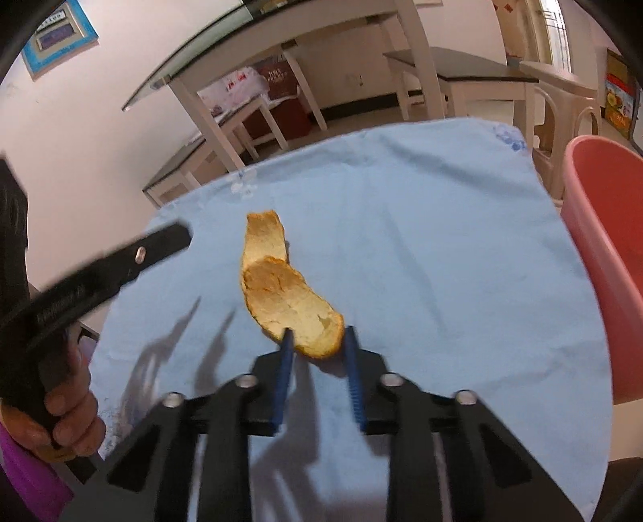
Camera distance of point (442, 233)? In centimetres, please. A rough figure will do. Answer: 14 centimetres.
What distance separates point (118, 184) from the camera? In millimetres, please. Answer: 762 millimetres.
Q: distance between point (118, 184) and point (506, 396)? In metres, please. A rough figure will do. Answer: 1.26 metres.
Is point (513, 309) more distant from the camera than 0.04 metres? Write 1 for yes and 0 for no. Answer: 1
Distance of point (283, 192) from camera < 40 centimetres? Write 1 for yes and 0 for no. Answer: 1
